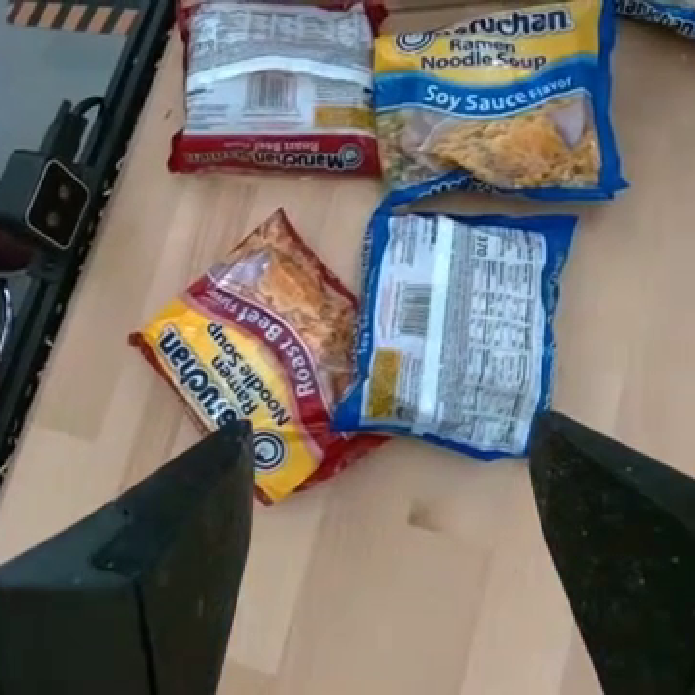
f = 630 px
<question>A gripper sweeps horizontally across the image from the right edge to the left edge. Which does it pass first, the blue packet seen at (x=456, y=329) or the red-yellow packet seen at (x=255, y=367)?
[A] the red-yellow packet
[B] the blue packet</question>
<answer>B</answer>
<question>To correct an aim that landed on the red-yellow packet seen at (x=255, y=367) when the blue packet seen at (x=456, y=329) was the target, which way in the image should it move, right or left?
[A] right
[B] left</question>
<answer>A</answer>
